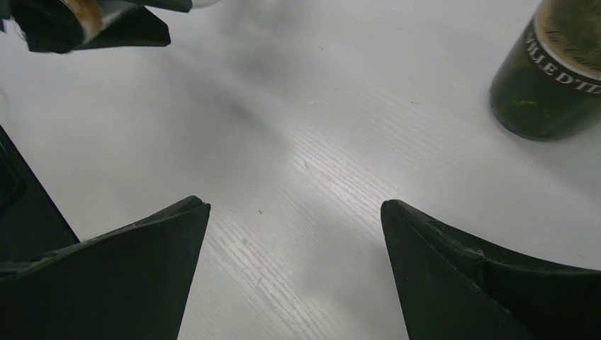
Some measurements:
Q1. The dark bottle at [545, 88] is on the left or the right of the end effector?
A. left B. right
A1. B

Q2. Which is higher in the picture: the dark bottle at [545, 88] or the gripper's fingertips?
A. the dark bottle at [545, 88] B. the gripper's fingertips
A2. A

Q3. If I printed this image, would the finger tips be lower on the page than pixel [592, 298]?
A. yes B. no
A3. B

